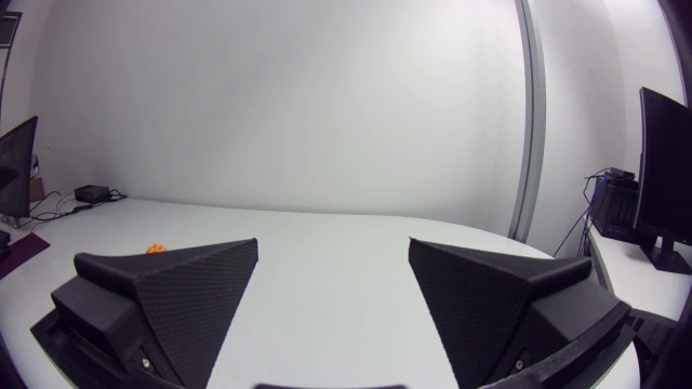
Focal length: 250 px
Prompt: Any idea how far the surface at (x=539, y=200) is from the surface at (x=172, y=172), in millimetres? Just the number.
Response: 1504

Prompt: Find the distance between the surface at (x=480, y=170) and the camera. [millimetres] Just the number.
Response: 780

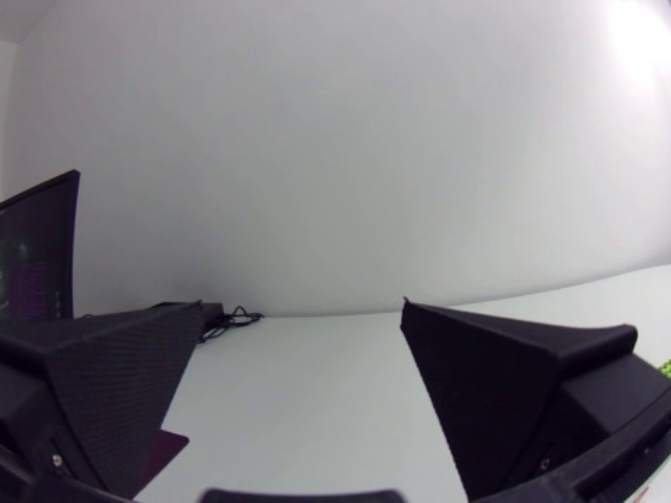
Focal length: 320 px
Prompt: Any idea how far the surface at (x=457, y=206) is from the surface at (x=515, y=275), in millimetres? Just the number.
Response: 242

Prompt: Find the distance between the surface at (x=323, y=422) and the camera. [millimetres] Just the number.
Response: 381

